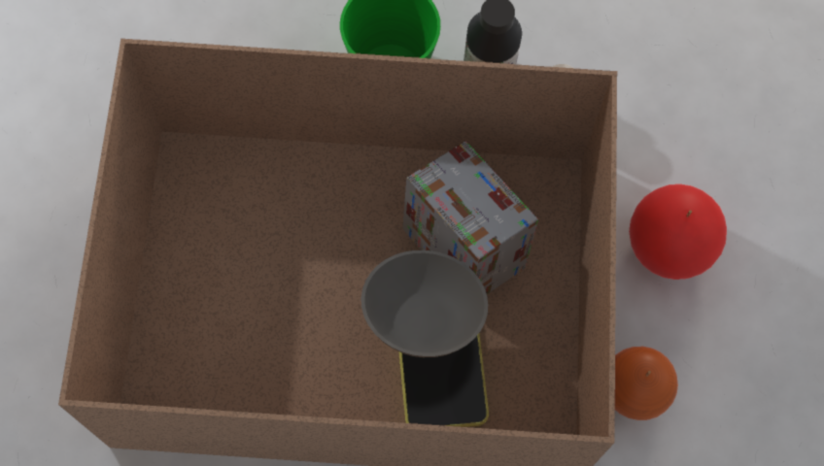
> So how far away from us is the bowl near (424, 303) in this picture? Use centimeters.
The depth is 101.4 centimetres.
> From where this photo was taken, how far away is the cup near (391, 27)? Use centimeters.
The depth is 114.3 centimetres.
> Find the depth of the bottle near (494, 34). Use centimeters.
The camera is 105.9 centimetres from the bottle near (494, 34).
> Estimate the camera's range to pixel (235, 271). Use centimeters.
Roughly 108.4 centimetres from the viewpoint.
> distance from camera to the box near (469, 216)? Use centimeters.
100.0 centimetres, roughly.
> Find the real distance, not the image one, between the box near (469, 216) and the bowl near (424, 303). Use centimeters.
Estimated: 8.3 centimetres.
> Give me the range from the camera to pixel (444, 242). Use centimeters.
Pixel (444, 242) sits about 102.3 centimetres away.
